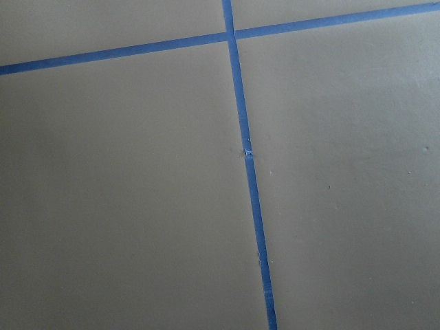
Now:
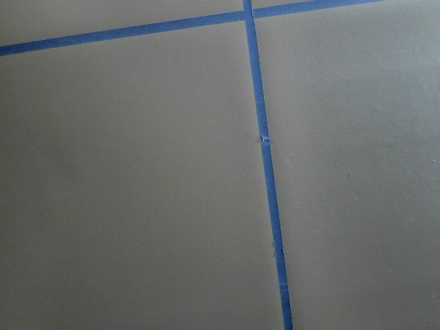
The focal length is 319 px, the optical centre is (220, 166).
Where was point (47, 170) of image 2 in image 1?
[39, 185]
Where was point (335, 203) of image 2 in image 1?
[317, 213]
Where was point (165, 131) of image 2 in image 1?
[152, 146]
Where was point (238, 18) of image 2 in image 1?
[221, 39]
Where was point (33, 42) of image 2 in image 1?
[26, 63]
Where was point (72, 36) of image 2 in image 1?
[63, 57]
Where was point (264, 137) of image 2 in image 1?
[247, 151]
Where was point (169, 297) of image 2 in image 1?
[158, 306]
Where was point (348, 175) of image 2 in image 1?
[328, 187]
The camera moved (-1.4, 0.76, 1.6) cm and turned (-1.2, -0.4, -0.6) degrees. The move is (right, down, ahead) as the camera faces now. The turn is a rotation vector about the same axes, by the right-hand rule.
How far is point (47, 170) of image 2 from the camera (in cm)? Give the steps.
Match in image 1: (39, 185)
Lens distortion: small
Without the rotation = (39, 185) rotated by (1.2, 0.4, 0.6) degrees = (42, 176)
Parallax in y = 176 - 170 = 6 px, too small to triangulate
Depth ≈ 35.4 cm
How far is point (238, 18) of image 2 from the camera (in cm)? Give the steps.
Match in image 1: (221, 39)
Lens distortion: small
Without the rotation = (221, 39) rotated by (1.2, 0.4, 0.6) degrees = (225, 31)
Parallax in x = 225 - 238 = -13 px
Pixels from centre = 225 - 220 = 5 px
Depth = (focal length * move right - pixels from centre * move ahead) / parallax = (319 * (-1.4) - 5 * 1.6) / (-13) = (-446.6 - 8) / (-13) = -454.6 / (-13) = 35.0 cm
